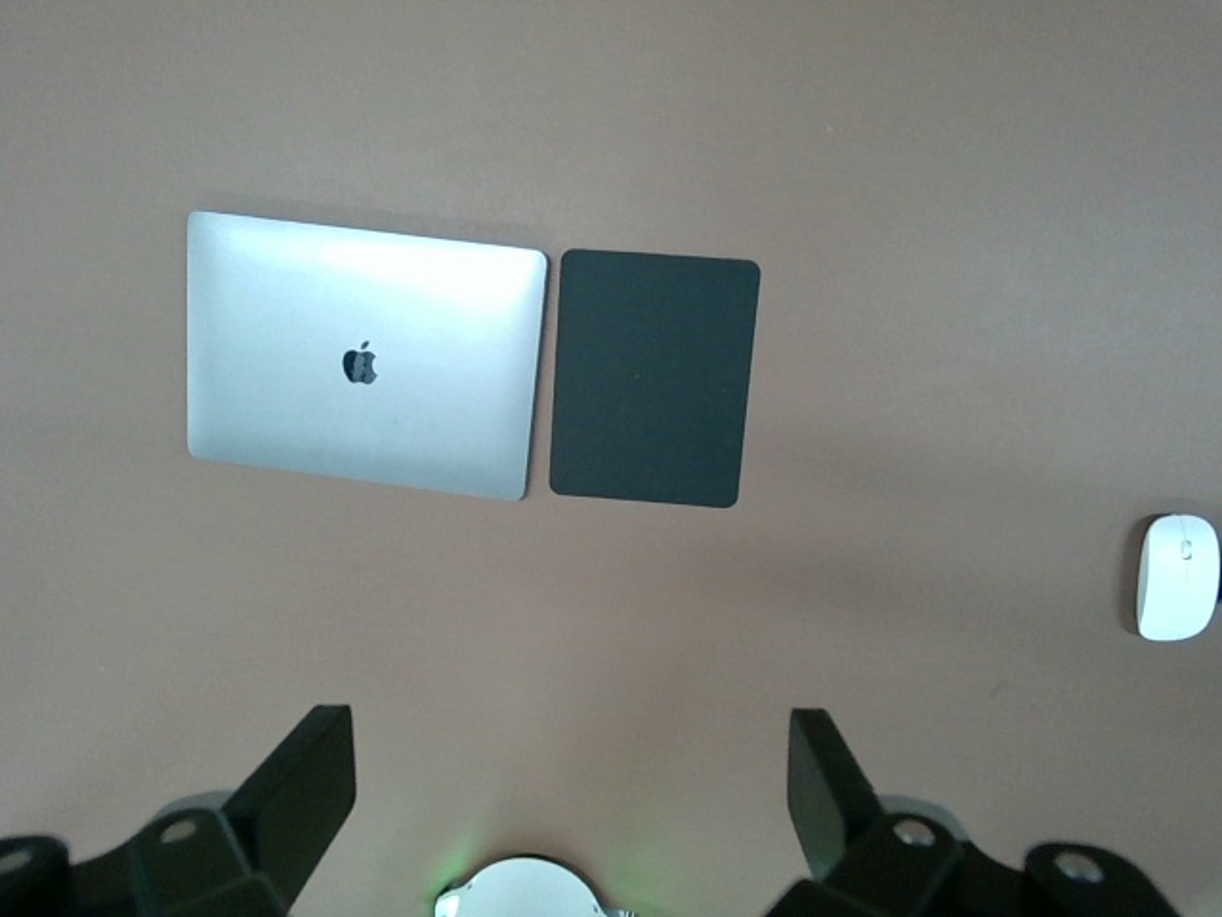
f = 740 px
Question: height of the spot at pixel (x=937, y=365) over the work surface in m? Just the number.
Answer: 0.000

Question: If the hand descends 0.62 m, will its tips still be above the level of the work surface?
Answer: No.

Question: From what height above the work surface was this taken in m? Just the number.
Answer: 0.630

